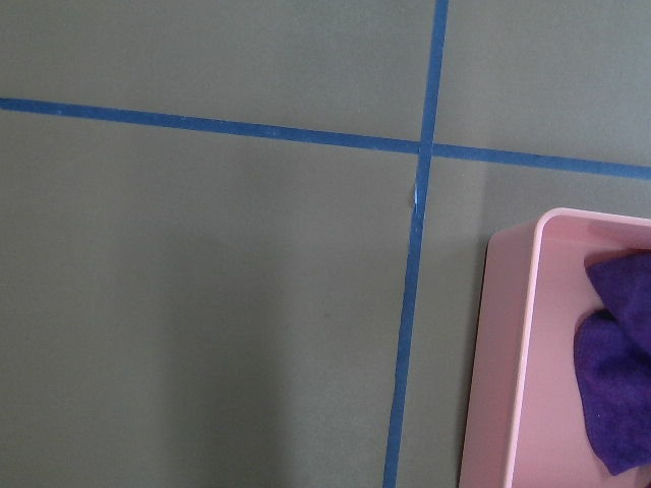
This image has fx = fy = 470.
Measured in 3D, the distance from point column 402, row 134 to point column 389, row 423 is 23.0 cm.
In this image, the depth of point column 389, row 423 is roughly 37.4 cm.
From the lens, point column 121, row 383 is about 37.2 cm away.
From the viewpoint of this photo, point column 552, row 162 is 37.5 cm away.
